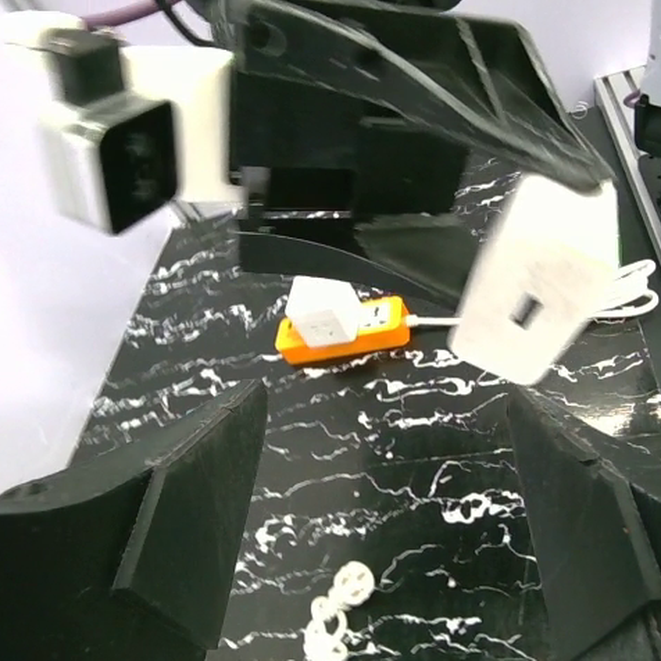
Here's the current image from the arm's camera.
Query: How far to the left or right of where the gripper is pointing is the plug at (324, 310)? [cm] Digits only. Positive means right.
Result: -7.5
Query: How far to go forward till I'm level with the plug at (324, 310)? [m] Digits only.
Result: 0.306
